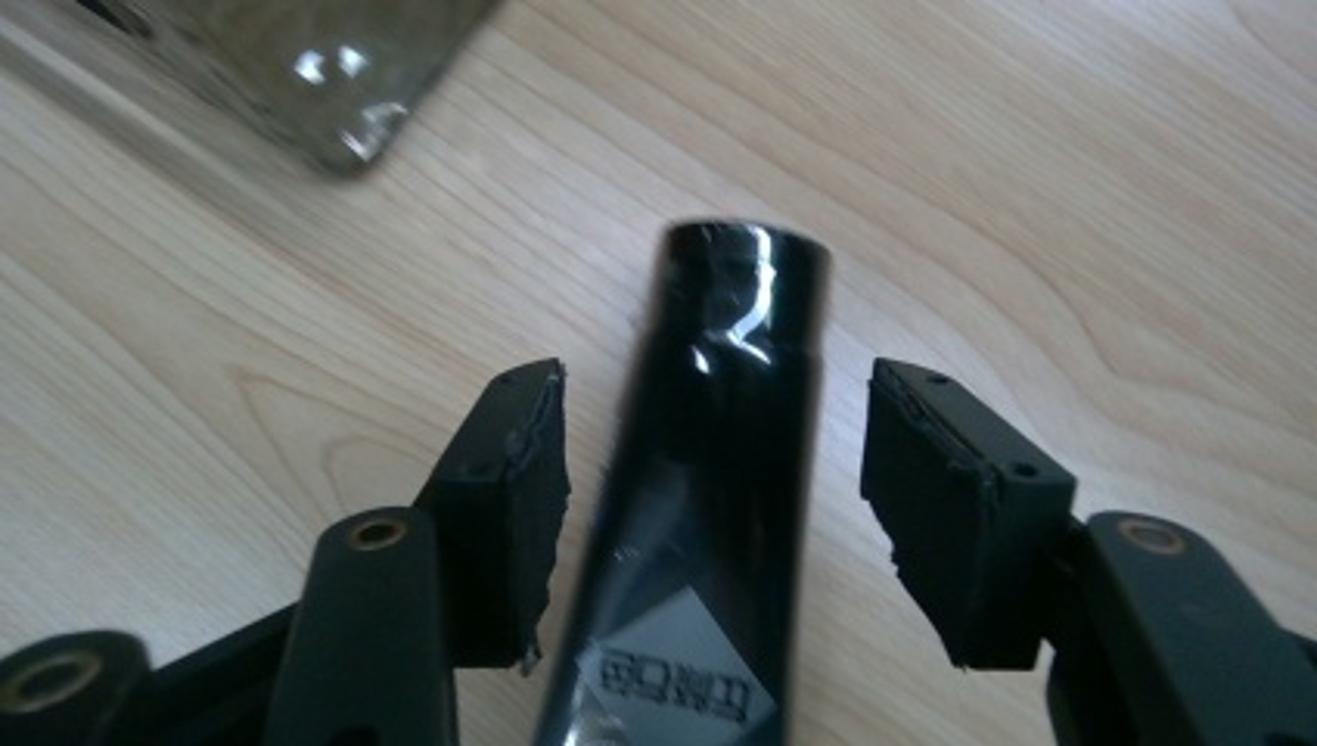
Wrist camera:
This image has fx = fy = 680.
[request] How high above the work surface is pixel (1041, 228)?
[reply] 0 millimetres
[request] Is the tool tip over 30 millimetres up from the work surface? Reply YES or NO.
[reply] YES
